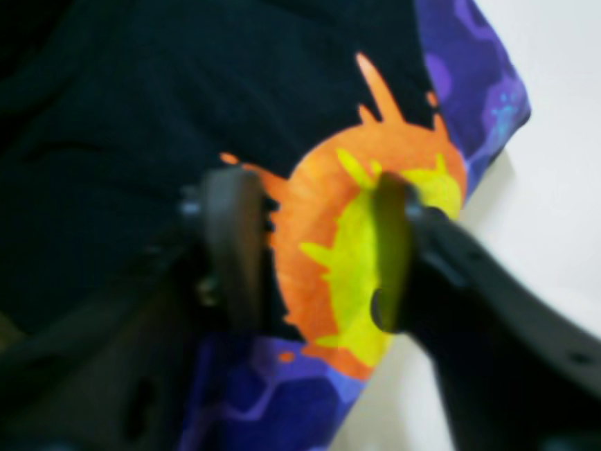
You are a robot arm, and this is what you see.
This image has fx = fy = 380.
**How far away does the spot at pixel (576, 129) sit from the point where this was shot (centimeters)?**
~18.4 cm

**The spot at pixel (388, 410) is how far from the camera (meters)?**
~0.173 m

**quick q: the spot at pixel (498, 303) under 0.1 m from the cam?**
yes

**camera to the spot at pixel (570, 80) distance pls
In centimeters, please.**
~18.7 cm

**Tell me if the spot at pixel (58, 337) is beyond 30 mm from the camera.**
yes

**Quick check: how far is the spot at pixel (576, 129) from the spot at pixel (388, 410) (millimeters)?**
~166 mm

